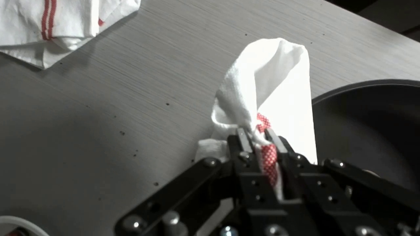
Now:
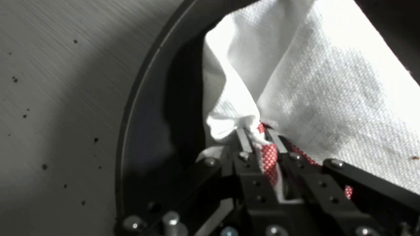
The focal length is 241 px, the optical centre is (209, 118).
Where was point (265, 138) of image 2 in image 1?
moved
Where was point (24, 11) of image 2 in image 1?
[123, 88]
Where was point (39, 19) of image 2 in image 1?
[136, 92]
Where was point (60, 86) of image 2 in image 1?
[160, 133]
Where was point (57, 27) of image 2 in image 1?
[152, 96]
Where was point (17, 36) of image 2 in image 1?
[120, 105]
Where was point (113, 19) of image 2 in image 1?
[194, 89]
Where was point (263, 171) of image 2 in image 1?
moved
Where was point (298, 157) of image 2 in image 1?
on the gripper
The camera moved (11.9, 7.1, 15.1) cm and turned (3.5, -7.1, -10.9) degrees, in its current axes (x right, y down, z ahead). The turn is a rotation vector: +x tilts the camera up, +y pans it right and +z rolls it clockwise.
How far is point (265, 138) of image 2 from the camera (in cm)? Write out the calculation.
Same point in image 1: it moved, so can't triangulate
Depth ~ 15.6 cm
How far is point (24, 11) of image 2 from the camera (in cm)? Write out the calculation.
Same point in image 1: (123, 88)
Lens distortion: small
Corrected for the turn = (123, 88) rotated by (-3.5, 7.1, 10.9) degrees = (161, 91)
Disparity in x = 161 - 24 = 137 px
Pixels from centre = 161 - 209 = -48 px
Depth = (focal length * move right - pixels from centre * move ahead) / disparity = (241 * 11.9 - (-48) * 15.1) / 137 = (2867.9 - (-724.8)) / 137 = 3592.7 / 137 = 26.2 cm
